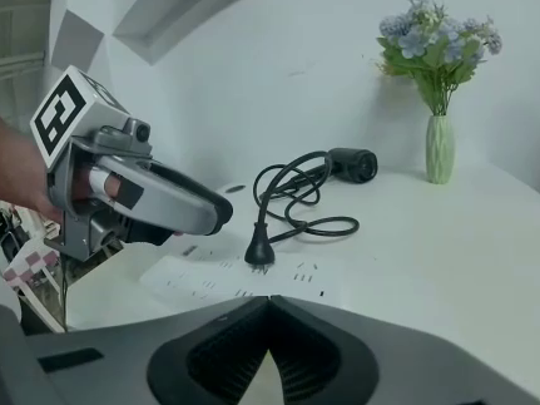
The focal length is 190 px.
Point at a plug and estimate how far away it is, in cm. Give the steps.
Position in the image: (261, 253)
Opposite edges: (259, 222), (259, 266)
Size in the image = 266 − 222 = 44 px
Real size ≈ 4.0 cm
Distance from the camera = focal length × real size / size in the image = 190 × 4.0 / 44 = 17.3 cm
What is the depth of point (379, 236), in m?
0.220
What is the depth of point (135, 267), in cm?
27.9
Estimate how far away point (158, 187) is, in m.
0.124
